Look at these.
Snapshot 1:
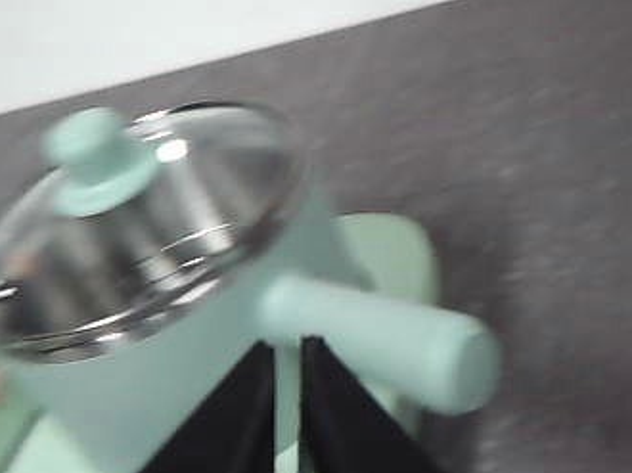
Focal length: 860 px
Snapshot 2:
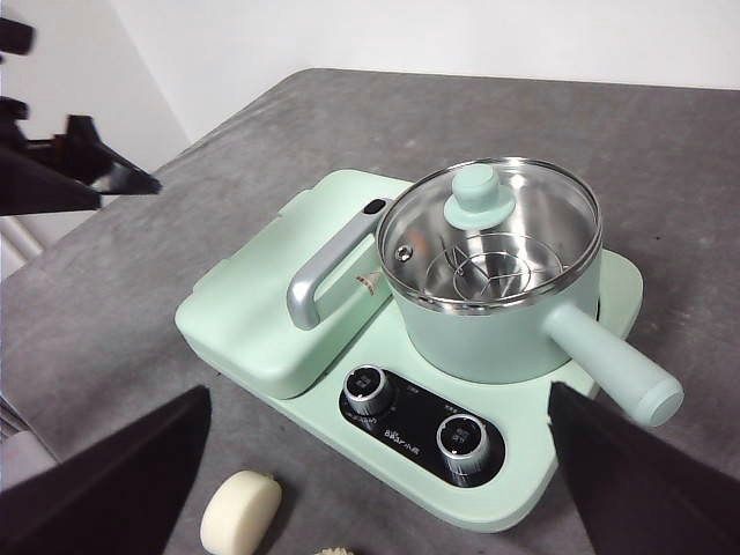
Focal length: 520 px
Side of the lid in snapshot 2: right.
